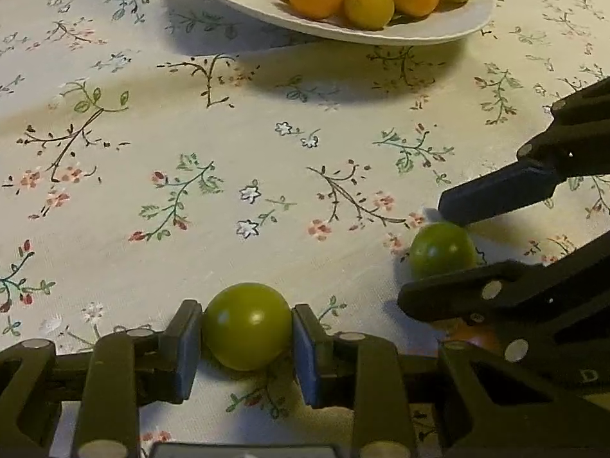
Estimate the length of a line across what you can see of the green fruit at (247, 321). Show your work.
True size ≈ 2.9 cm
Endpoints: (247, 282), (247, 373)
Apparent size = 373 - 282 = 91 px
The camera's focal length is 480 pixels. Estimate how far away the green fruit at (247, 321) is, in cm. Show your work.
Depth = focal length * true size / apparent size = 480 * 2.9 / 91 = 15.3 cm
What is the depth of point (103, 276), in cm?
18.1
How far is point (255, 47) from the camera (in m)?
0.270
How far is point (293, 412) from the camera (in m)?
0.151
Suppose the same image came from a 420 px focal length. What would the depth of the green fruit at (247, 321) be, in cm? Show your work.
Depth = focal length * true size / apparent size = 420 * 2.9 / 91 = 13.4 cm
